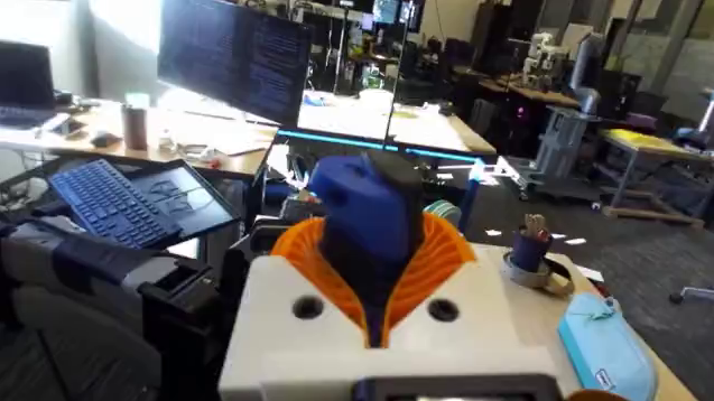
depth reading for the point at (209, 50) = 161 cm
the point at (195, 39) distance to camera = 161 cm
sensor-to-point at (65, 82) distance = 309 cm
